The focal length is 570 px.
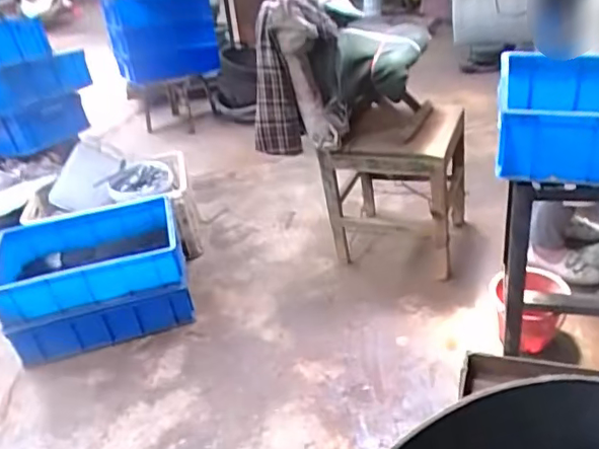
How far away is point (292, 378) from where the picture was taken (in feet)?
5.547

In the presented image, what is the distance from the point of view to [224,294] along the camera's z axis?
2.279 m

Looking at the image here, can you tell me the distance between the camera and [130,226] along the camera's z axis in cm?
213.2

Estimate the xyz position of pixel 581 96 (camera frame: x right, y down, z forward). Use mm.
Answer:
(627, -286, 1200)

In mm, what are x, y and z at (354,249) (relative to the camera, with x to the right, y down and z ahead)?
(207, 95, 2115)

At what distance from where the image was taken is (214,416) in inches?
63.71

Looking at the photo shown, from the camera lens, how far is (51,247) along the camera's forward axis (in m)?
2.211

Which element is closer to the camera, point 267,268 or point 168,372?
point 168,372

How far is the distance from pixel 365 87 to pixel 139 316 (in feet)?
3.377

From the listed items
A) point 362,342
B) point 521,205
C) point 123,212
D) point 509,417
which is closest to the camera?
point 509,417

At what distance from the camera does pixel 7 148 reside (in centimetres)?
252.2

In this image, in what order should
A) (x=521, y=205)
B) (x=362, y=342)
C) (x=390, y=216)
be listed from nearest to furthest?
1. (x=521, y=205)
2. (x=362, y=342)
3. (x=390, y=216)

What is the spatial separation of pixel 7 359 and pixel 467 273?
5.285 feet

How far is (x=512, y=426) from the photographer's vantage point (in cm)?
45.4

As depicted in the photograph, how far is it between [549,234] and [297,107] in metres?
0.948

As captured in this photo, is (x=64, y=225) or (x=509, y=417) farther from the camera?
(x=64, y=225)

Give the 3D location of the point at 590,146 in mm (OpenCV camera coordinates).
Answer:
(529, -143, 977)

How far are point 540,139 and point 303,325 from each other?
113.1 cm

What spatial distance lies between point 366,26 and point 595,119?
112.7 cm

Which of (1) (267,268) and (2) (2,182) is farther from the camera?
(2) (2,182)

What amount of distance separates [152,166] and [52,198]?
1.581 feet

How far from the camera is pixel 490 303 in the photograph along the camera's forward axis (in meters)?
1.721

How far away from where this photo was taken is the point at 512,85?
1180 millimetres
